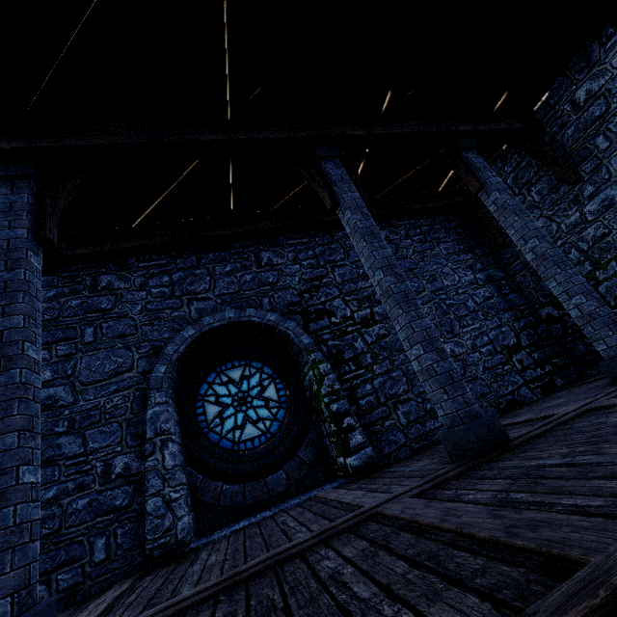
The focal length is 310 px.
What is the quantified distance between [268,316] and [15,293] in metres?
4.16

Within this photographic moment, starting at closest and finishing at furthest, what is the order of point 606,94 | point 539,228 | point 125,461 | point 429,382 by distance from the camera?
point 429,382, point 125,461, point 539,228, point 606,94

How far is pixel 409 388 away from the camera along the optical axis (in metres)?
6.71

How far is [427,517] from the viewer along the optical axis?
7.22ft

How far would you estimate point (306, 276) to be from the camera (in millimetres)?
7645

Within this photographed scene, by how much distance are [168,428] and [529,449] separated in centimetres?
519

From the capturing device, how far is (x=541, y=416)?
4375mm

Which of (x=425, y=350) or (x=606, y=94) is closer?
(x=425, y=350)

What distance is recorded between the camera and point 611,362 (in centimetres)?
483

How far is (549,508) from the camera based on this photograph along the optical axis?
1.72 metres

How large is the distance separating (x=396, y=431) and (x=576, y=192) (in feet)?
22.1

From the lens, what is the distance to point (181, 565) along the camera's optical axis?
3980mm

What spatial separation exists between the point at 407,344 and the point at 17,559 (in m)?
4.37

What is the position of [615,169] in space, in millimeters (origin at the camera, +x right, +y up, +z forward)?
(6271, 2845, 6301)

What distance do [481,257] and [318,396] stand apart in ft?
21.3

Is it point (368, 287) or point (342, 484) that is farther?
point (368, 287)

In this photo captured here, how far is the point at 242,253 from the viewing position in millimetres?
7621

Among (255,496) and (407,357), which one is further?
(407,357)

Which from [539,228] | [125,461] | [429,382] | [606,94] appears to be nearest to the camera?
[429,382]

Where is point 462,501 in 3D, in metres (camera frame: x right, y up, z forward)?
(1.17, -1.47, 2.35)

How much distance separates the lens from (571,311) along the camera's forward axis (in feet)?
17.3

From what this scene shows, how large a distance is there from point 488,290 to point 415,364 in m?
5.77

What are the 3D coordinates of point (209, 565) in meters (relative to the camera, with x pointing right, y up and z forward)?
(-1.08, -2.82, 3.39)
